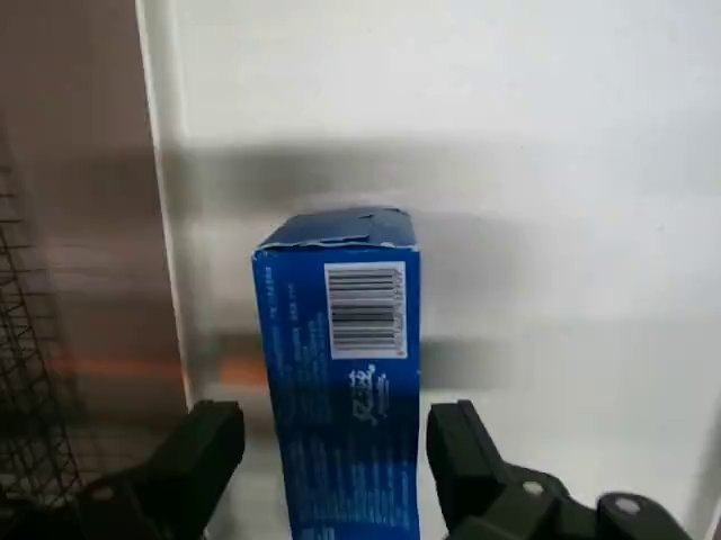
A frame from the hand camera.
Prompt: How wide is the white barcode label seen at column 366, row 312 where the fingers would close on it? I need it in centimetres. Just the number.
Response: 2.5

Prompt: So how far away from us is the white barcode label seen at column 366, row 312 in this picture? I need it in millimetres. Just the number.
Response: 141

